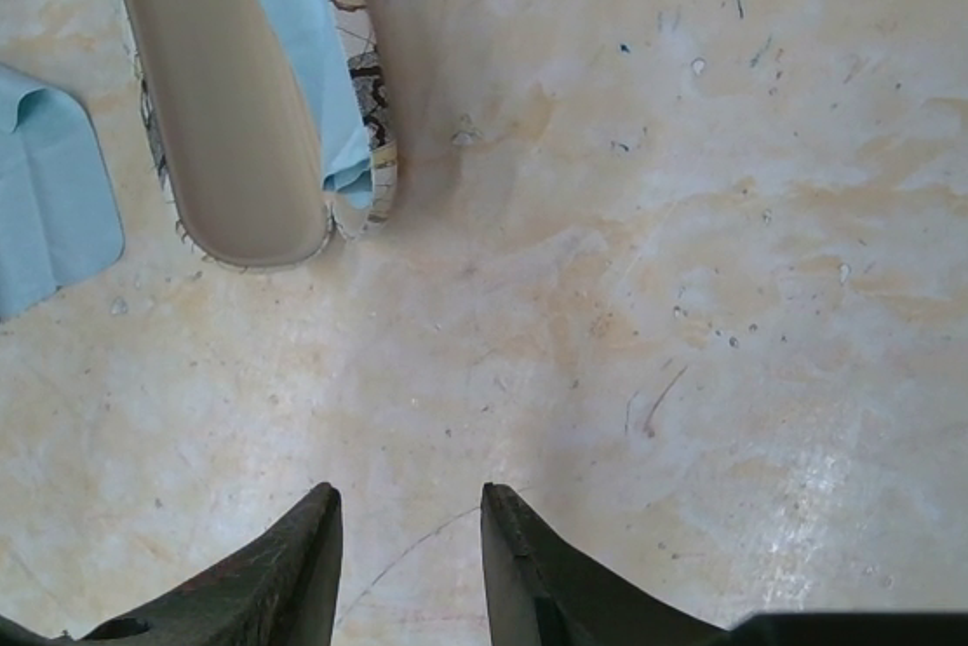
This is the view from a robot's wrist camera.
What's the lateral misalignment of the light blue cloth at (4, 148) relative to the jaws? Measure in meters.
0.200 meters to the left.
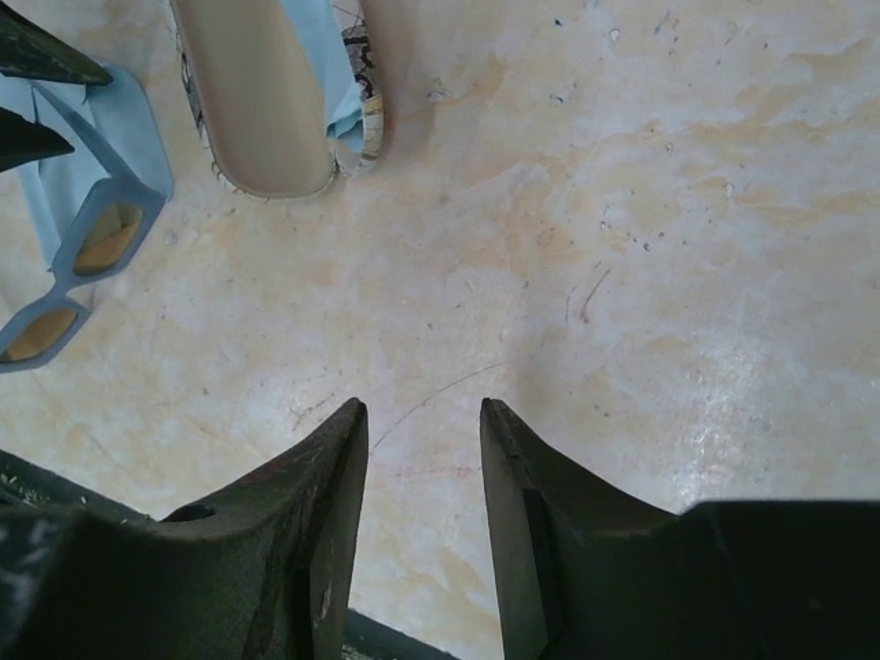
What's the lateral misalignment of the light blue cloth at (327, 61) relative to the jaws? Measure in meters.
0.046 meters to the left.
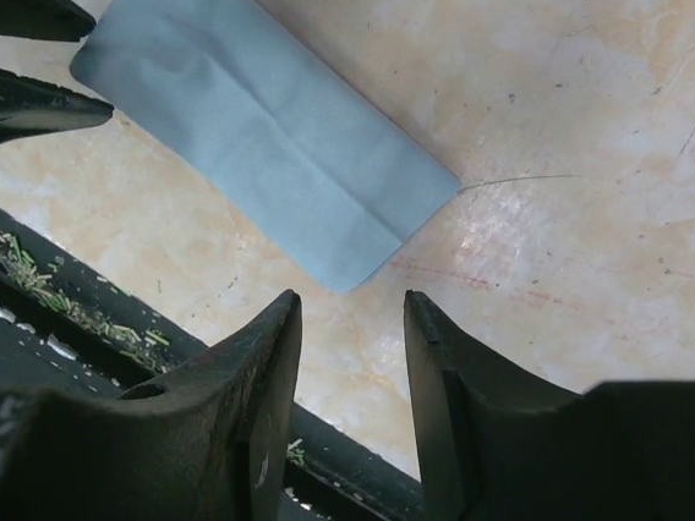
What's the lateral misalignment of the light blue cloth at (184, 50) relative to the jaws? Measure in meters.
0.064 meters to the left.
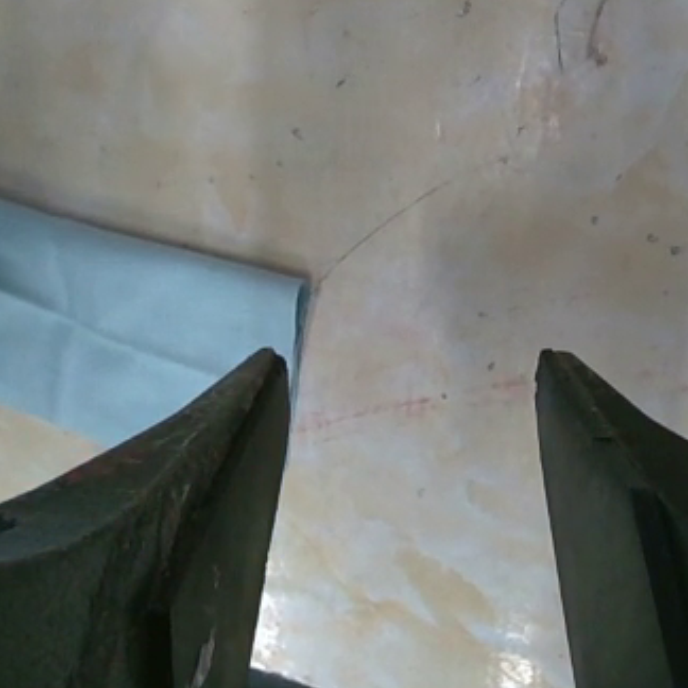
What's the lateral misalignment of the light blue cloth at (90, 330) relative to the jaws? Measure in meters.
0.093 meters to the left.
